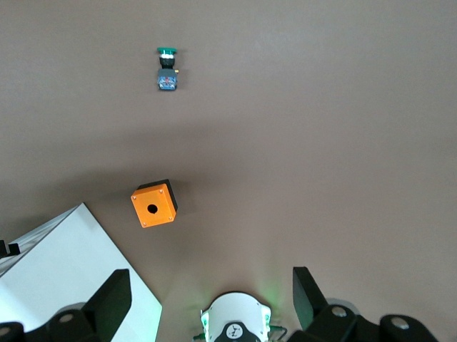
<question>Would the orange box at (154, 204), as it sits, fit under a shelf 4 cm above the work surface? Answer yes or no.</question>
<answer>no</answer>
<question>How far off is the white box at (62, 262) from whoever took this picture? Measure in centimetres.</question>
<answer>49.8 cm</answer>
